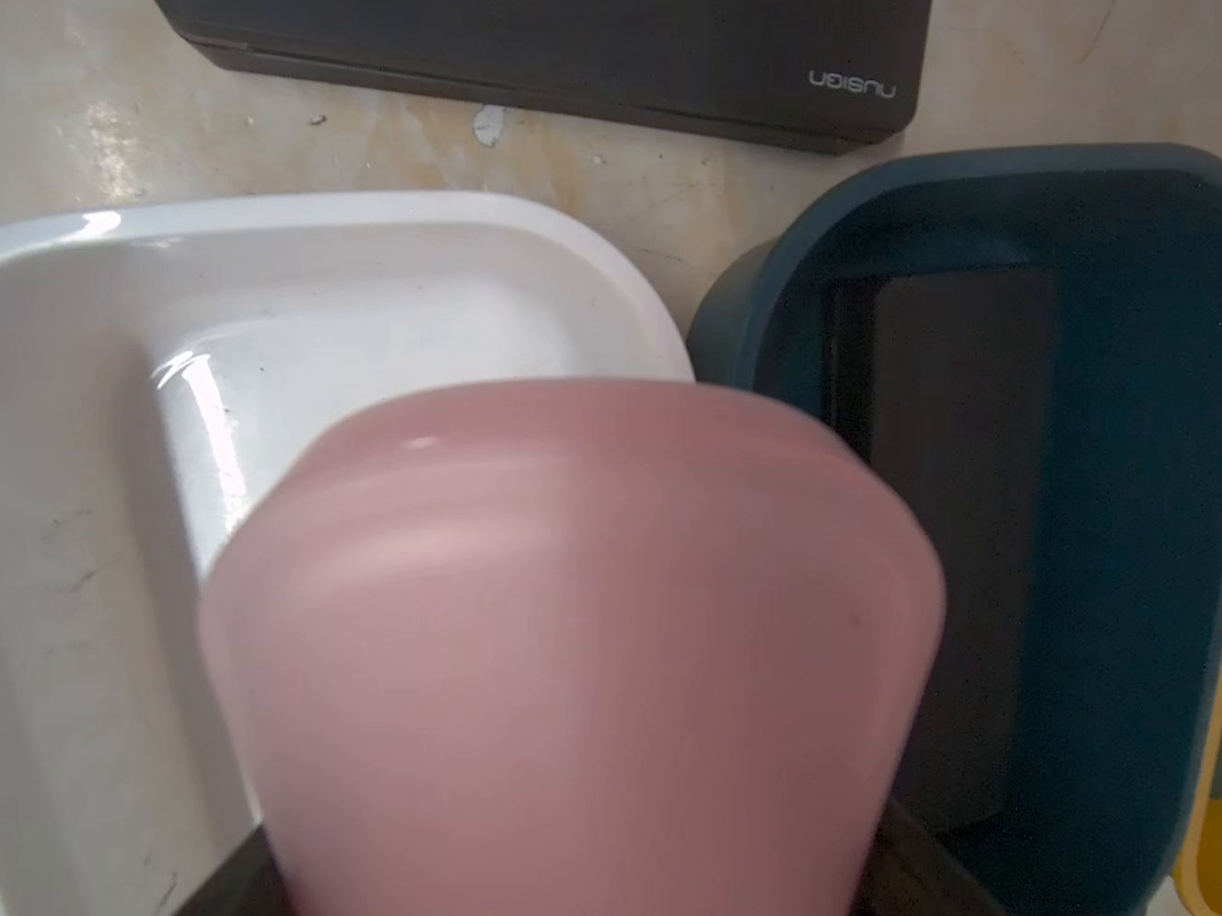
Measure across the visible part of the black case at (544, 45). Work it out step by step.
True size ≈ 18.8 cm
Endpoints: (195, 45), (924, 45)
Size in the image = 924 - 195 = 729 px
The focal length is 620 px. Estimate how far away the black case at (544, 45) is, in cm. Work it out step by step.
Depth = focal length × true size / size in the image = 620 × 18.8 / 729 = 16.0 cm
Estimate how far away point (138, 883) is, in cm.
17.2
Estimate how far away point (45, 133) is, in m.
0.154
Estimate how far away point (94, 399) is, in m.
0.163
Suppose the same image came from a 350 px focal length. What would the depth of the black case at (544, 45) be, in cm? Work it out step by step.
Depth = focal length × true size / size in the image = 350 × 18.8 / 729 = 9.0 cm
